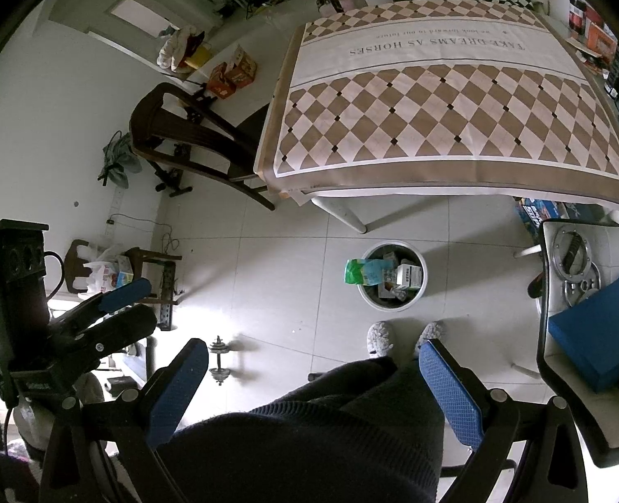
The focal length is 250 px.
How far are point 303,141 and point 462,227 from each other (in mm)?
817

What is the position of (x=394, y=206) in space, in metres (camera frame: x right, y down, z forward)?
(0.390, -0.211, 1.125)

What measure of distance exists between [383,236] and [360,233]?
115mm

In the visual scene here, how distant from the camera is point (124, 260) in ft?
4.83

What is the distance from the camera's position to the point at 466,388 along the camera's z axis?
73mm

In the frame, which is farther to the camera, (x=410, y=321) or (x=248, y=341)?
(x=248, y=341)

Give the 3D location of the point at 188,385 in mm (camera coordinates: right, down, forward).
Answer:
(-53, 57, 89)

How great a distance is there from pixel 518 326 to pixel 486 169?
2.731ft

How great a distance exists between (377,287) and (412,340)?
0.31 metres

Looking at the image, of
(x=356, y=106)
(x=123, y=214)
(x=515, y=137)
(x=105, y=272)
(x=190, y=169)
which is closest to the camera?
(x=515, y=137)

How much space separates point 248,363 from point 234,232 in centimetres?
81.5

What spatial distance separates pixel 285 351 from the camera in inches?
49.65

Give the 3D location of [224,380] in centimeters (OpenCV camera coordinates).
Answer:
(-53.1, 78.2, 136.6)

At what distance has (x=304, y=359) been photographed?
3.933 ft

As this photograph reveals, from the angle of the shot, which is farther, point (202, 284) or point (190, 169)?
point (202, 284)

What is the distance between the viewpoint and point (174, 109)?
1.88 m

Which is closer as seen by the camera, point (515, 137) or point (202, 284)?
point (515, 137)

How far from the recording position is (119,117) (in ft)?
5.05

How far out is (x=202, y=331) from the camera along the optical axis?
1.59 m

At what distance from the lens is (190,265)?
177.5 centimetres

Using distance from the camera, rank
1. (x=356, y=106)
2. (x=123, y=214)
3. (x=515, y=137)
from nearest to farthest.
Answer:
(x=515, y=137) → (x=356, y=106) → (x=123, y=214)

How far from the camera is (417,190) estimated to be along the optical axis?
0.46 metres

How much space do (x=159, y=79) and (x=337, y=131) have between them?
2568 millimetres
